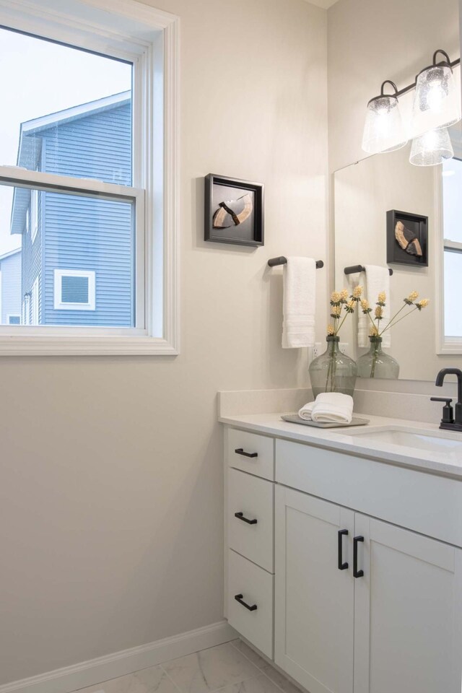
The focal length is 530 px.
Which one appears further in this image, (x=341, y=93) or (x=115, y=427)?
(x=341, y=93)

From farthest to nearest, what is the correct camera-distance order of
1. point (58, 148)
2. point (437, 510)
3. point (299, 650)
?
point (58, 148) → point (299, 650) → point (437, 510)

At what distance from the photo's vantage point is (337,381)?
2.11 m

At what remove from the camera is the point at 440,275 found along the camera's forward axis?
1.84m

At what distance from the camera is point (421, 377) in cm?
194

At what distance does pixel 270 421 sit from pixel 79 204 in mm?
1058

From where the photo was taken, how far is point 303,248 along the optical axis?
2.31 meters

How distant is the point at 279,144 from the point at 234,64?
36cm

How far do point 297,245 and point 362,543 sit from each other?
1301 millimetres

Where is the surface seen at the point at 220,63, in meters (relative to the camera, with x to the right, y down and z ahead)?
(-0.04, -1.12, 2.10)

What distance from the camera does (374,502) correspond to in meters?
1.38

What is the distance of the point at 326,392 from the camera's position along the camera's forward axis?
2102 mm

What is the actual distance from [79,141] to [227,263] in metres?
0.71

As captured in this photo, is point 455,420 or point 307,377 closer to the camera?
point 455,420

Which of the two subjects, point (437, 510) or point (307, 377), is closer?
point (437, 510)

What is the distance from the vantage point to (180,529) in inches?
78.7

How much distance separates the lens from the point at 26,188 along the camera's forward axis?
73.4 inches

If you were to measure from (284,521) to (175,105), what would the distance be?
5.04 ft

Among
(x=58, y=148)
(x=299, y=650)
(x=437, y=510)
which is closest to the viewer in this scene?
(x=437, y=510)

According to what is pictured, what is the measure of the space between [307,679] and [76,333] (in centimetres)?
135

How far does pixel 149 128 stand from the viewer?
6.75ft

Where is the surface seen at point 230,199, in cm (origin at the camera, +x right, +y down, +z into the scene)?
(0, -57, 208)

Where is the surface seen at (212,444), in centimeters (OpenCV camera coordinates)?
(-7, 38, 207)
